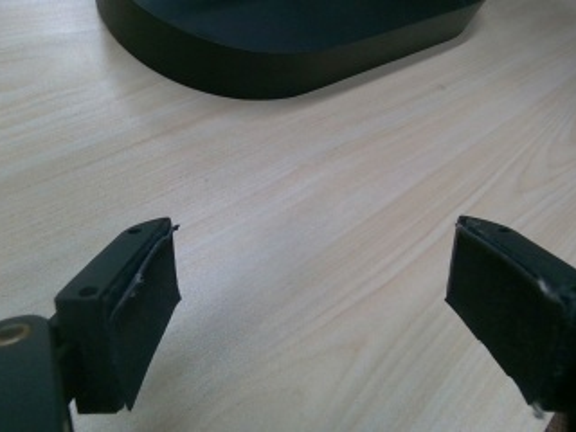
Distance of pixel (413, 166) from camera < 30 cm? Yes
Please report the distance between the lens and pixel (81, 36). Answer in centimeters. 18.8 cm
Depth of pixel (494, 76) from the viewer, in centimeters? 28.2 cm
